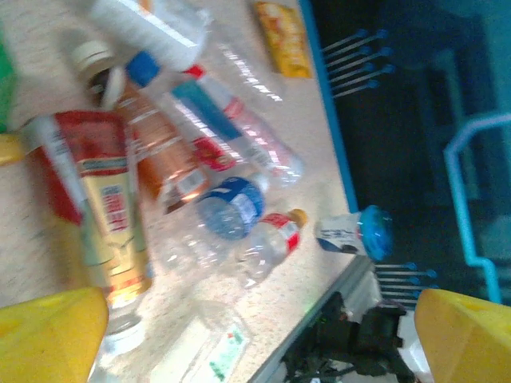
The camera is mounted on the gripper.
Two claims: the green bottle located at (5, 105) is to the left of the brown bottle located at (174, 179), or the green bottle located at (5, 105) is to the right of the brown bottle located at (174, 179), from the camera's view. Which direction appears in the false claim: right or left? Answer in JSON.
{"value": "right"}
Suppose the green bottle located at (5, 105) gets bumped leftward in the photo. Does that move it toward the centre? Answer in JSON.
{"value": "no"}
If you slide a card upward over the picture from the bottom, which of the brown bottle located at (174, 179) or the green bottle located at (5, 105) disappears sooner? Answer in JSON.
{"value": "the brown bottle"}
If I tell someone to run a cable straight from the camera to one object, which needs less cable, the green bottle located at (5, 105) or the blue Pepsi label located at (238, 191)? Answer in JSON.
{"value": "the green bottle"}
Suppose the wrist-camera picture is spun 180 degrees. Of the brown bottle located at (174, 179) or the green bottle located at (5, 105), which ends up closer to the image's bottom? Answer in JSON.
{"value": "the green bottle"}
